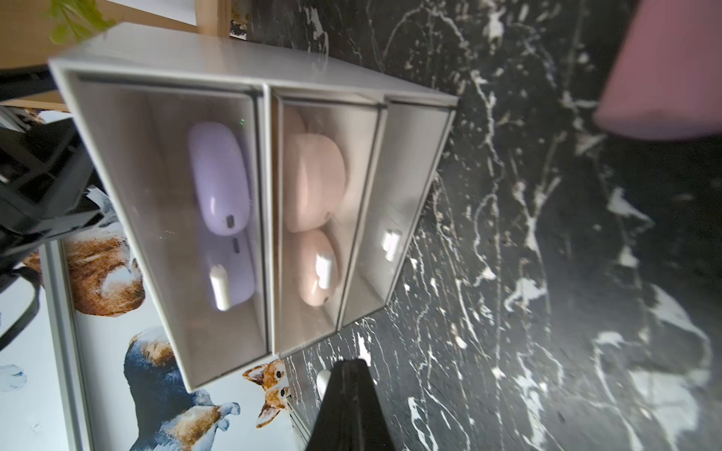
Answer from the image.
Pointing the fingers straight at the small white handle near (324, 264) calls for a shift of 1.4 centimetres left and 1.3 centimetres up.
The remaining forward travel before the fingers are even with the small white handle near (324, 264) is 4.8 centimetres.
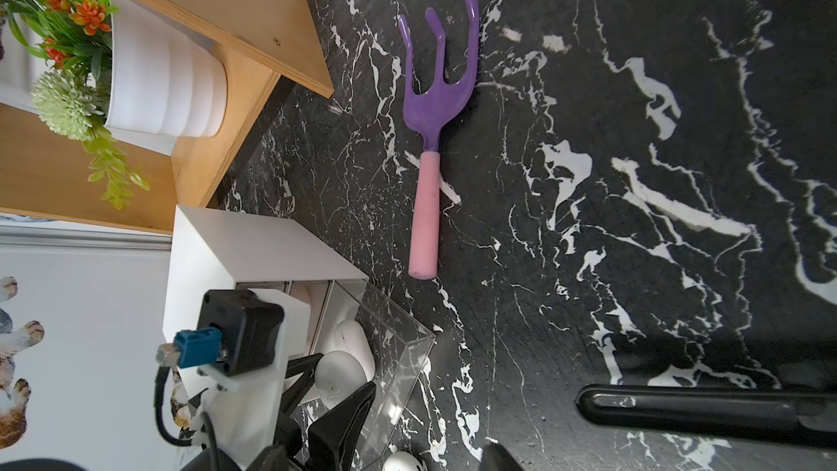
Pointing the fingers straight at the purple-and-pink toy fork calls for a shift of 3.9 centimetres right and 8.8 centimetres up.
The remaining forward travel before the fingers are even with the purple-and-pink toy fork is 25.5 centimetres.
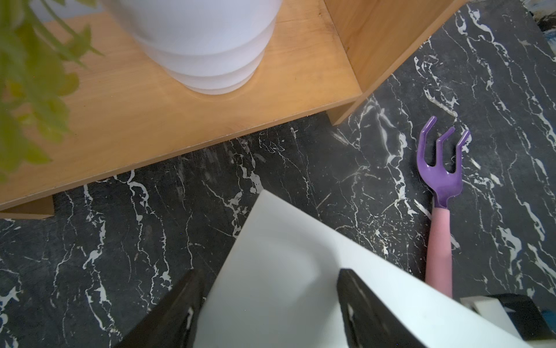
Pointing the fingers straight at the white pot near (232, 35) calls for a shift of 2.2 centimetres left and 10.2 centimetres up.
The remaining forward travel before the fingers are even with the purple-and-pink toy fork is 15.6 centimetres.
